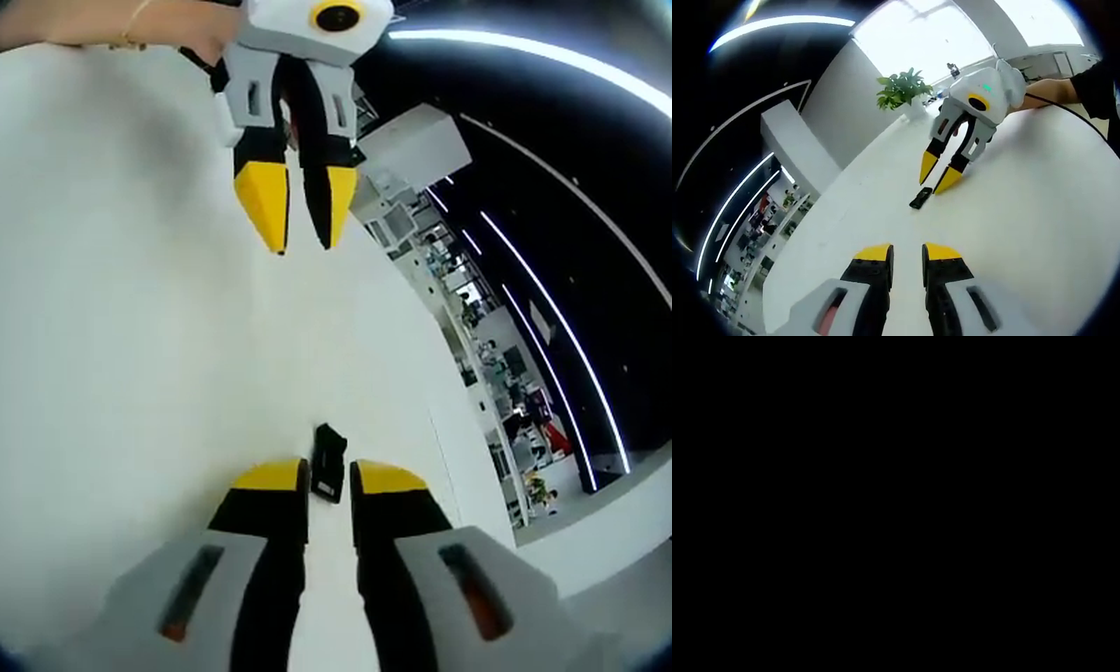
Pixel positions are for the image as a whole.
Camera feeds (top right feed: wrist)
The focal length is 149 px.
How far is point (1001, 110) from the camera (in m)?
0.128
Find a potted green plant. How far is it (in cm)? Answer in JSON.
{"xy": [902, 89], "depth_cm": 81.4}
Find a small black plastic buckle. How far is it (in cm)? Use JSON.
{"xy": [920, 199], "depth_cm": 23.1}
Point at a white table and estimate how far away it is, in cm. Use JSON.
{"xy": [1022, 230], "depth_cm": 9.7}
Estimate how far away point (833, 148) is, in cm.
365.2
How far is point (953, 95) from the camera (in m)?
0.152
